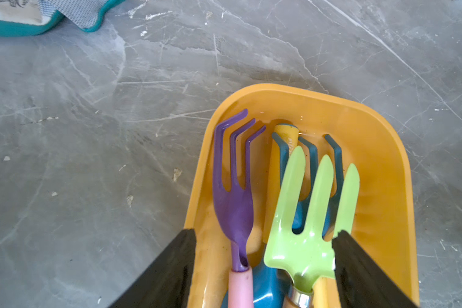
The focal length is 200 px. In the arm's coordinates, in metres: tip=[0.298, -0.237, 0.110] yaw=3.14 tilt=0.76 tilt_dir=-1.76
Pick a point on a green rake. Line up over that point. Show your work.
Green rake: pixel (302, 248)
Where the gripper would land: (244, 218)
Error right in the picture ≈ 0.046 m
Error up in the picture ≈ -0.021 m
Picture right, in the arm's axes = (cos(yaw), sin(yaw)) = (cos(3.14), sin(3.14)) = (-1.000, 0.002)
Picture up, in the arm's axes = (-sin(yaw), cos(yaw)) = (-0.002, -1.000)
Move = error right × picture right + error up × picture up = 0.046 × (-1.000, 0.002) + (-0.021) × (-0.002, -1.000) = (-0.046, 0.021) m
Target = tip + move = (0.298, -0.237) + (-0.046, 0.021) = (0.252, -0.216) m
Distance to move = √((-0.046)² + 0.021²) = 0.051 m
Lined up to begin with (within 0.02 m)? 0.051 ≥ 0.02, so no
